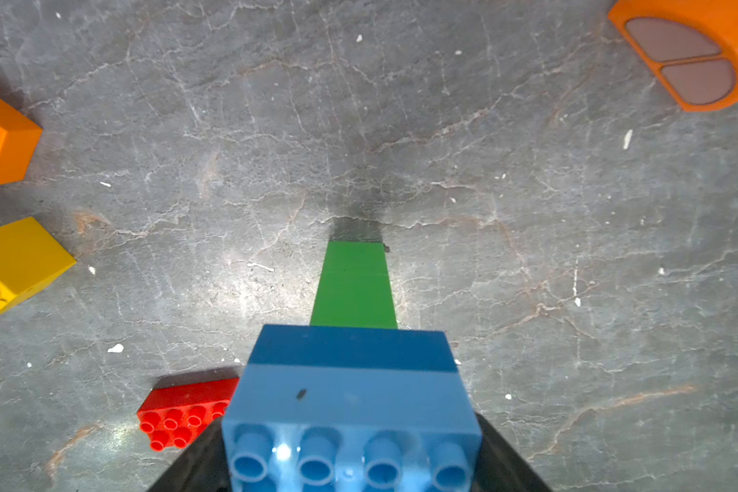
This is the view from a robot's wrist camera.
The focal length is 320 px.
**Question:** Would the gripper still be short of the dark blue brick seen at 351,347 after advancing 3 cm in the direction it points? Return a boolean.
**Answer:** false

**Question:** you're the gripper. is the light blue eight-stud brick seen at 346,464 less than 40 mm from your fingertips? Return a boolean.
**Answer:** true

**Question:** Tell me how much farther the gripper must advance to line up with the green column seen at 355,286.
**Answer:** 5.7 cm ahead.

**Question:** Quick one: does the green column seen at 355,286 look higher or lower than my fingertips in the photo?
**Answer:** In the photo, the green column seen at 355,286 appears higher than the fingertips.

